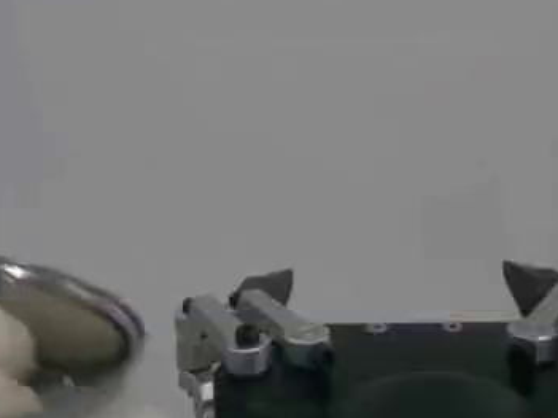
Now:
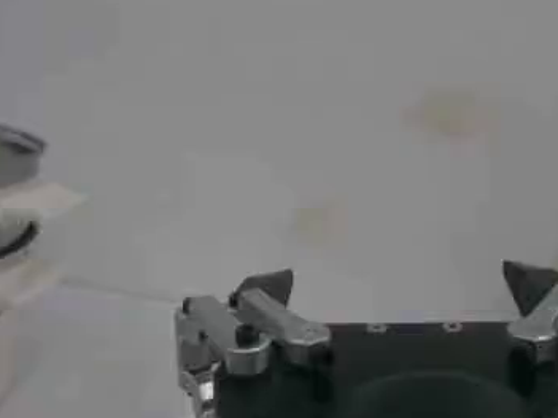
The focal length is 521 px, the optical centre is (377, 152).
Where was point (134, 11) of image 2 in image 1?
[275, 147]
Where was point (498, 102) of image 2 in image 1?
out of view
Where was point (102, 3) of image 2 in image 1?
[243, 137]
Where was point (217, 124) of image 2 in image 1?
[355, 286]
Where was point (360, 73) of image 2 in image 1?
[539, 235]
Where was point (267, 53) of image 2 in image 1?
[422, 202]
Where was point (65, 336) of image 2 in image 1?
out of view
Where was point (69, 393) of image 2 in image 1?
out of view
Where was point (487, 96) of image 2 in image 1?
out of view
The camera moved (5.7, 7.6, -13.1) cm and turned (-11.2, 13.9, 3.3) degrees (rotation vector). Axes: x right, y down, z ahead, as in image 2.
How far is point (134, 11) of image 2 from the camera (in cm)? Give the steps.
Match in image 1: (275, 147)
Lens distortion: small
Without the rotation = (275, 147) rotated by (11.2, -13.9, -3.3) degrees = (127, 49)
Disparity in y = 49 - 11 = 38 px
Pixels from centre = 49 - 152 = -103 px
Depth = (focal length · move down - pixels from centre · move ahead) / disparity = (521 · 7.6 - (-103) · (-13.1)) / 38 = (3959.6 - 1349.3) / 38 = 2610.3 / 38 = 68.7 cm
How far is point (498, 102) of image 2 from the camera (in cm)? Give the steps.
Match in image 1: out of view, so can't triangulate
Depth by eye ≈ 71.2 cm
